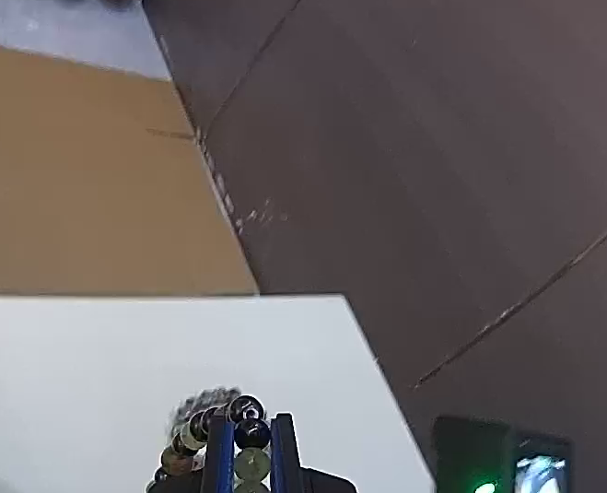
Distance of the spot at <89, 129> from the lens? I need it in mm. Answer in JSON. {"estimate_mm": 1127}
Is the spot at <184, 20> nearer the camera than the spot at <446, 400>, or is it the reverse? Answer in JSON. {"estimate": "spot at <446, 400>"}
Report the depth value at the spot at <58, 111>. I need it in mm. Answer in JSON. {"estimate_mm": 1105}
In this picture, how far from the camera is the spot at <275, 157>? I need it in mm. Answer in JSON. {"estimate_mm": 1112}
